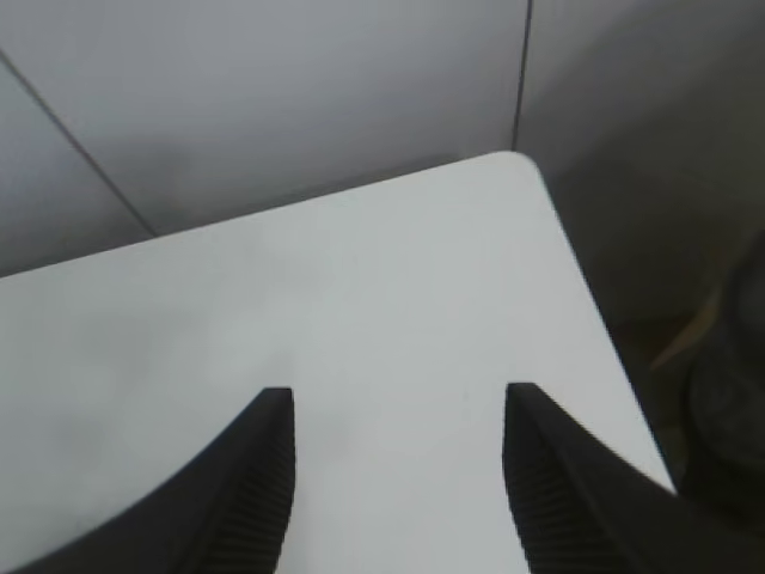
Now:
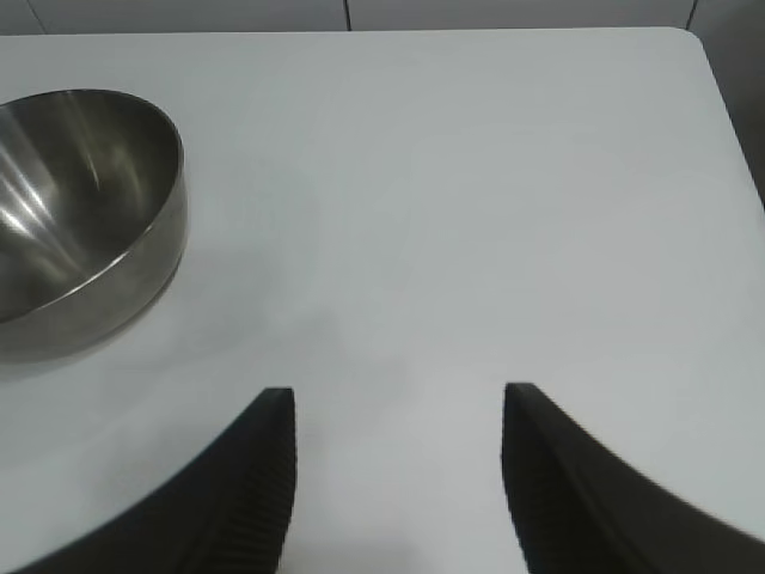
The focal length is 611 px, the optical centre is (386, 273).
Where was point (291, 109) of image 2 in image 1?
[67, 419]
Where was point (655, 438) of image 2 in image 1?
out of view
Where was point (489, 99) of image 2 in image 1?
[313, 331]
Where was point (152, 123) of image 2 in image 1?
out of view
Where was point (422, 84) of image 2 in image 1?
[228, 324]
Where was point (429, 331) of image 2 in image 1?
out of view
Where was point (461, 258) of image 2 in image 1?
out of view
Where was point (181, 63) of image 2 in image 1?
out of view
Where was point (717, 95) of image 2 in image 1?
[565, 254]
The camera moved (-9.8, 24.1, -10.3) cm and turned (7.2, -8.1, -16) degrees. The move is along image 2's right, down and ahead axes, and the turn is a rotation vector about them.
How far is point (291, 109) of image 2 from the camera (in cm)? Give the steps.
In image 1: (67, 419)
Lens distortion: small
Without the rotation = (67, 419) rotated by (-7.2, 8.1, 16) degrees = (125, 410)
Disparity in y = 410 − 109 = 301 px
Pixels from centre = 410 − 273 = 137 px
Depth = (focal length × move down − pixels from centre × move ahead) ÷ disparity = (611 × 24.1 − 137 × (-10.3)) ÷ 301 = (14725.1 − (-1411.1)) ÷ 301 = 16136.2 ÷ 301 = 53.6 cm
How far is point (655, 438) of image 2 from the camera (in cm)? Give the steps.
In image 1: out of view, so can't triangulate
Depth ≈ 32.5 cm
